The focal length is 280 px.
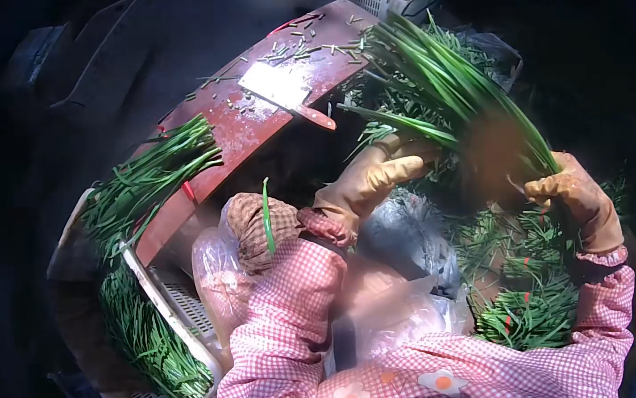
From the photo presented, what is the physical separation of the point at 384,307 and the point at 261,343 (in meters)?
0.19

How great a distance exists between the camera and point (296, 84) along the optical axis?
0.63 metres

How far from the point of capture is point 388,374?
0.734 feet

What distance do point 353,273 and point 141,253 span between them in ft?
1.65

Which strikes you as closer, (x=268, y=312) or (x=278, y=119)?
(x=268, y=312)

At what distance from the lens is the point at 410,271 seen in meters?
0.62

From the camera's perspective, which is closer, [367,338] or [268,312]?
[268,312]

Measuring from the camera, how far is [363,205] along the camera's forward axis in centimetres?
33.4

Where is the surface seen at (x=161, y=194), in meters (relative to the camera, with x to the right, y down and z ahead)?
(-0.368, -0.017, 0.567)

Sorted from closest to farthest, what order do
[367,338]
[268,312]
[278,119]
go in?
1. [268,312]
2. [367,338]
3. [278,119]

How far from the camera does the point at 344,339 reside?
335mm

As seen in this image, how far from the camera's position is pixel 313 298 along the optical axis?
0.31m

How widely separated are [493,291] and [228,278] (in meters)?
0.87

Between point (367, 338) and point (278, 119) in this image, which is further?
point (278, 119)

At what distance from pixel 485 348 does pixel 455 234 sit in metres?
0.64

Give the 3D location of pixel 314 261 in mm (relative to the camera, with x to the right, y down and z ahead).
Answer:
(-5, 72, 314)

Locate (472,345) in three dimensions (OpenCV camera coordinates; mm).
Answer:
(179, 174, 255)

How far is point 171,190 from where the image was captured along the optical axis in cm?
57.3

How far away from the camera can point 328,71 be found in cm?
63.4

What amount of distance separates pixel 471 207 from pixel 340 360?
0.75 m

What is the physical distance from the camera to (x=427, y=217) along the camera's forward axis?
2.558 ft

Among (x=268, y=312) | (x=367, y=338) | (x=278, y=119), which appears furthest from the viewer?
(x=278, y=119)

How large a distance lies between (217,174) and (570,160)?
642 millimetres
